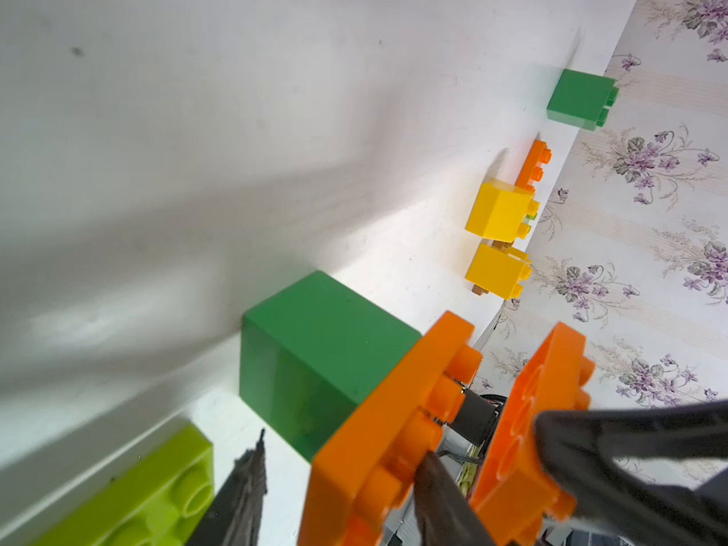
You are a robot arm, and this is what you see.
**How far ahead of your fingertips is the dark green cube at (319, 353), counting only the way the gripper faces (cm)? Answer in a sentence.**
Only counting the approach direction, the dark green cube at (319, 353) is forward of the fingertip plane by 1.3 cm.

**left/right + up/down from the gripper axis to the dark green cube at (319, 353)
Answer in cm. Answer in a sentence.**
The gripper should go 0.5 cm to the left and 2.4 cm up.

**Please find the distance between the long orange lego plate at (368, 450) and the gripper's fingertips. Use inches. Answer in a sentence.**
The distance from the fingertips to the long orange lego plate at (368, 450) is 0.9 in.

